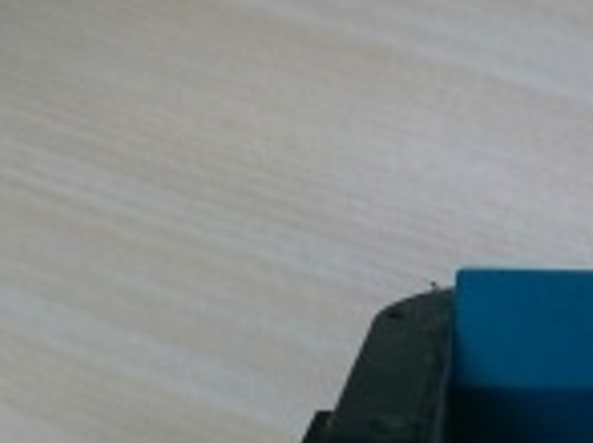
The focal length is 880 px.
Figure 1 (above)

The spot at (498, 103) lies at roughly 17.5cm from the camera.
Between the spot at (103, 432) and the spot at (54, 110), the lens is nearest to the spot at (103, 432).
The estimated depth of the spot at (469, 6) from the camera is 18.8cm.
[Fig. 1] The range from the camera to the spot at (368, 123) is 18.0cm.
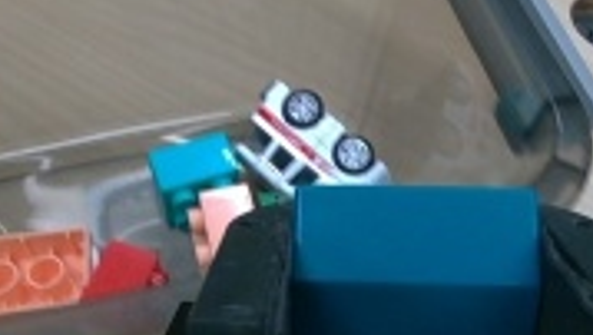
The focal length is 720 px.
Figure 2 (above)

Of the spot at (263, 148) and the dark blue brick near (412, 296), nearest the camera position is the dark blue brick near (412, 296).
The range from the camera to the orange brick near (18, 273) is 26.7cm.
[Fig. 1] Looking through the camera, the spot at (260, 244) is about 17.2cm away.
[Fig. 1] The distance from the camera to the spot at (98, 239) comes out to 18.1cm.
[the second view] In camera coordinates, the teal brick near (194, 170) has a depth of 28.3cm.
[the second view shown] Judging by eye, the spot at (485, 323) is 8.9cm from the camera.
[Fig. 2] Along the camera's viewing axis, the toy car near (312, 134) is 28.6cm out.
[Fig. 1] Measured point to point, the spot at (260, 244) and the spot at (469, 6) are 6.8cm apart.
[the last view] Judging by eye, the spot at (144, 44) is 30.5cm from the camera.
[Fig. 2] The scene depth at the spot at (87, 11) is 28.5cm.
